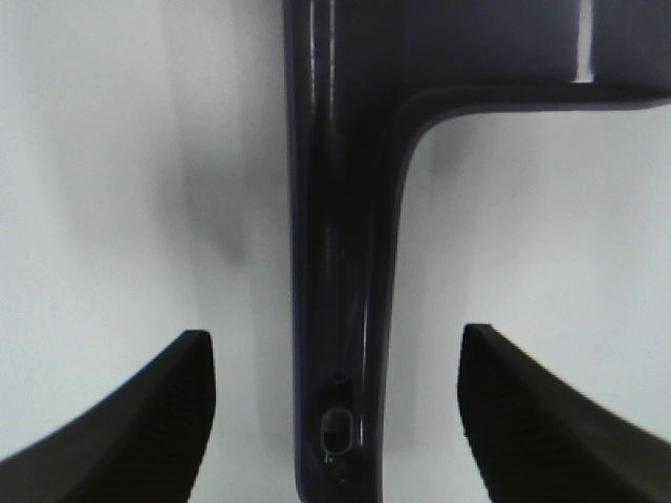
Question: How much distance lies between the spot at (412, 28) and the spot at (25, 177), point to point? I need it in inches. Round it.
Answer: 5 inches

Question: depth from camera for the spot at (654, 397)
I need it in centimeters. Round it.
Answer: 22 centimeters

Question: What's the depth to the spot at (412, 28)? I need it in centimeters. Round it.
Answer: 14 centimeters

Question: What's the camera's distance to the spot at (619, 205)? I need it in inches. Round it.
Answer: 7 inches

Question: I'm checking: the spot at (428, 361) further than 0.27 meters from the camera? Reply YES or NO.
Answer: NO

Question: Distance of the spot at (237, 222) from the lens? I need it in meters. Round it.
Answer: 0.16 meters

